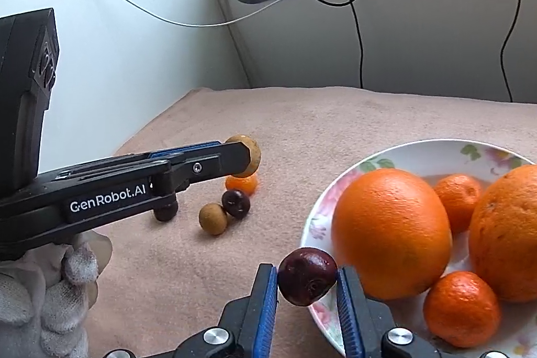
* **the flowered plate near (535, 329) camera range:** 12 centimeters
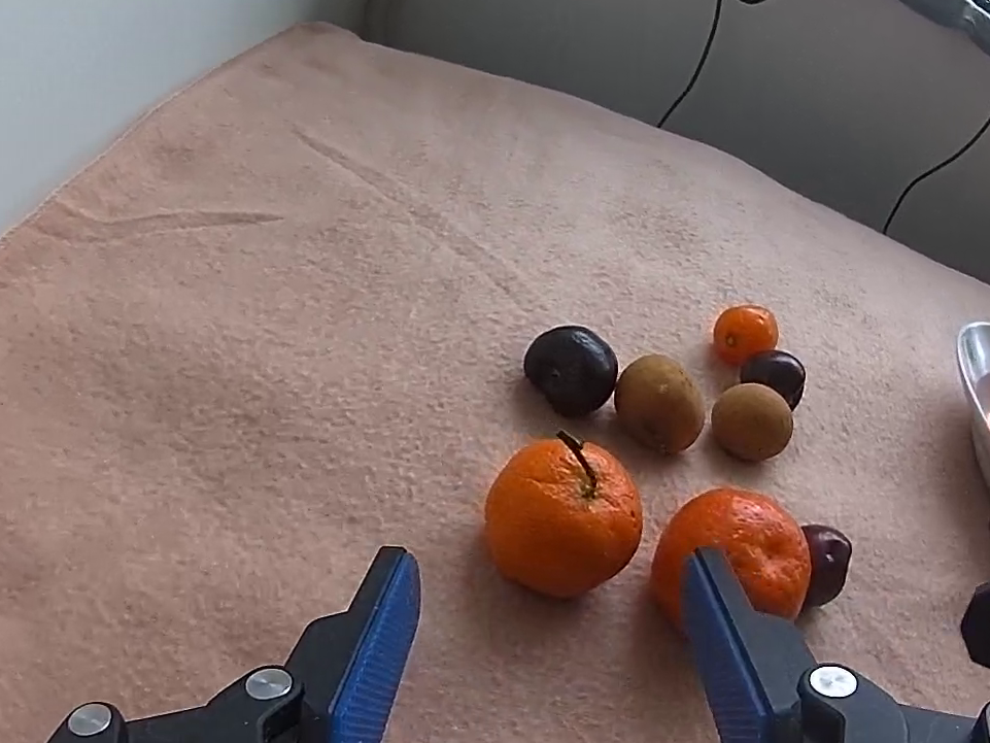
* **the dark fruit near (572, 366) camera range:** 18 centimeters
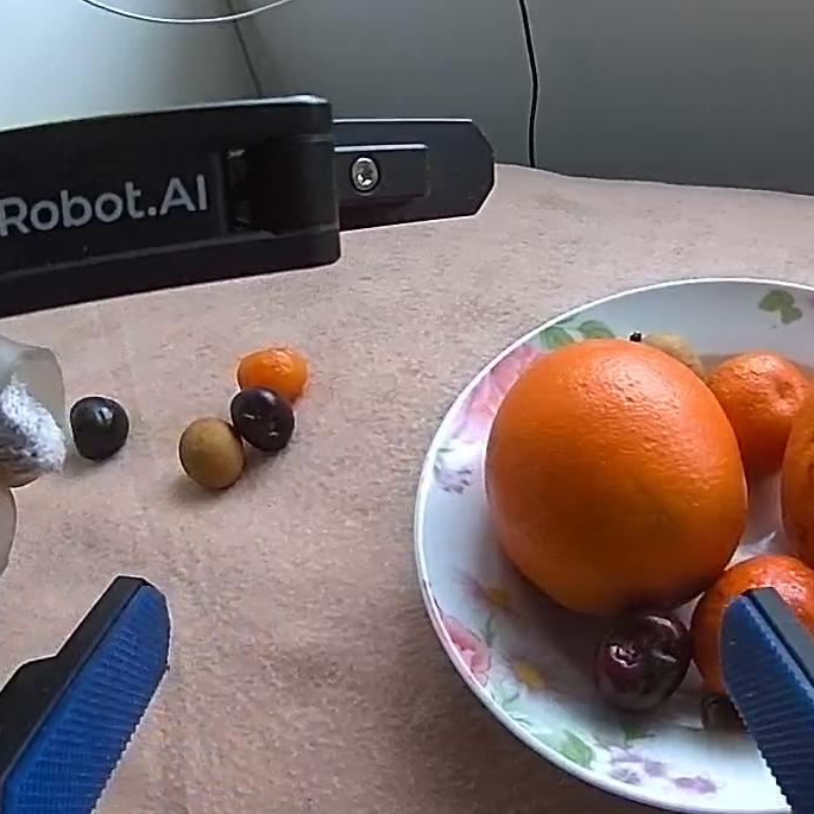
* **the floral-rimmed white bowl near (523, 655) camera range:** 17 centimeters
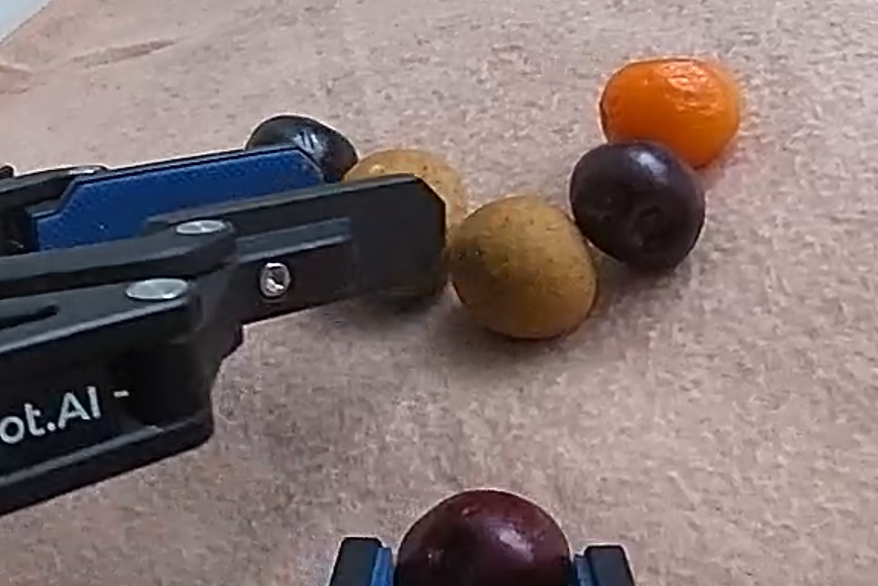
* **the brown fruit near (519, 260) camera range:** 16 centimeters
